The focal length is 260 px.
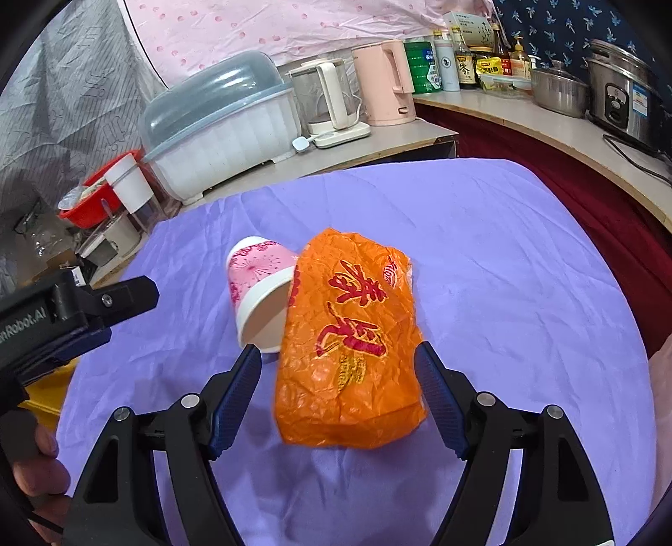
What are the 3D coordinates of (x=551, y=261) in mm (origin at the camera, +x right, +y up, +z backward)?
(190, 19, -174)

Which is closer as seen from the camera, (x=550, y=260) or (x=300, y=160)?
(x=550, y=260)

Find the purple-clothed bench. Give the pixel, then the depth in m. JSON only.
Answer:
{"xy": [525, 294], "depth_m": 0.163}

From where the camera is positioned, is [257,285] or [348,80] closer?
[257,285]

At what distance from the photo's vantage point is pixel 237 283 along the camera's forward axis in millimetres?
172

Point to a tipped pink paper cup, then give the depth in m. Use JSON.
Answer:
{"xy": [258, 290], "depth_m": 0.153}

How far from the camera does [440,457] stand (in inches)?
4.36

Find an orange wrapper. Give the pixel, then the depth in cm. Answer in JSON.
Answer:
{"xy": [349, 336], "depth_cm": 12.3}

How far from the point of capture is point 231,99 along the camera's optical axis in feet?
1.473

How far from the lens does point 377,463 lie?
0.117 meters

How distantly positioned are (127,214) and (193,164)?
222 mm

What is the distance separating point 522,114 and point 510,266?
480 mm

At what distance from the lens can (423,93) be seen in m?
0.618

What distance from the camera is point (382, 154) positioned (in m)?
0.481

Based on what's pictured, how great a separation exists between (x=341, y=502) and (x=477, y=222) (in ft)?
0.840

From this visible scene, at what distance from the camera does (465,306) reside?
0.562 ft

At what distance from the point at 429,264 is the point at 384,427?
14.1 cm

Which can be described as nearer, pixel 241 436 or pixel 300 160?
pixel 241 436

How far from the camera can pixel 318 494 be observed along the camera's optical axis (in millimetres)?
110

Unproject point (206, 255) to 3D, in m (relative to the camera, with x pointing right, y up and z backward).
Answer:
(-0.166, 0.033, -0.299)
